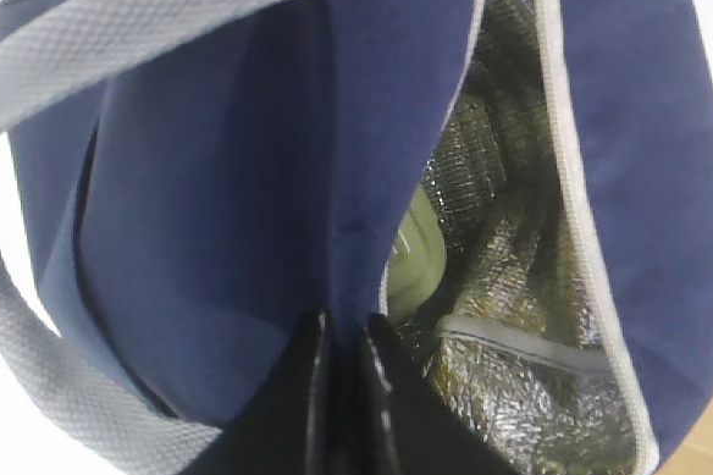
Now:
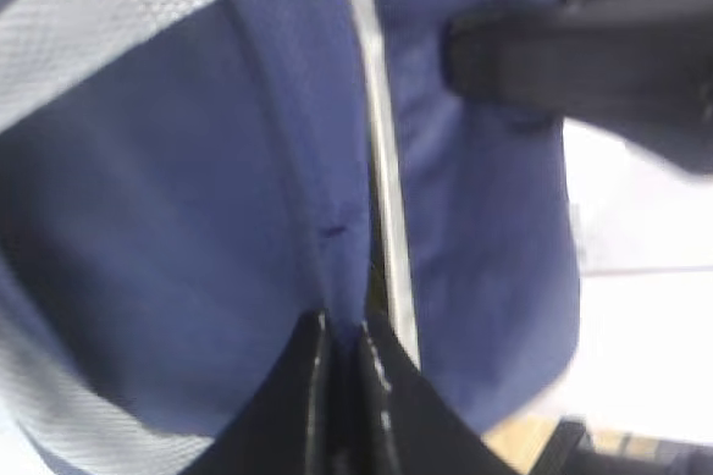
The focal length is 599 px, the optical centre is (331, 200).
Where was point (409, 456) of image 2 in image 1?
on the gripper
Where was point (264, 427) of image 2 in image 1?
on the gripper
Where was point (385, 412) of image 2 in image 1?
on the gripper
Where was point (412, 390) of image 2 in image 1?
on the gripper
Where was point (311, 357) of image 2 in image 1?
on the gripper
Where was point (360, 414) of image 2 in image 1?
on the gripper
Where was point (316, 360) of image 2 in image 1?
on the gripper
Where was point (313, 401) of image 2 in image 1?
on the gripper
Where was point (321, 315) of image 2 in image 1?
on the gripper
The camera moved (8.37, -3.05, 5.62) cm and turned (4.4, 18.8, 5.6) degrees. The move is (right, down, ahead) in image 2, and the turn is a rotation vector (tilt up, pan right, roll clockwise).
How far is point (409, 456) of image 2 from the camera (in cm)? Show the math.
Match in image 1: it moves with the camera, so can't triangulate
Estimated depth ≈ 7.1 cm
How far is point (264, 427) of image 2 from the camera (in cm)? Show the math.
Match in image 1: it moves with the camera, so can't triangulate
Estimated depth ≈ 7.8 cm
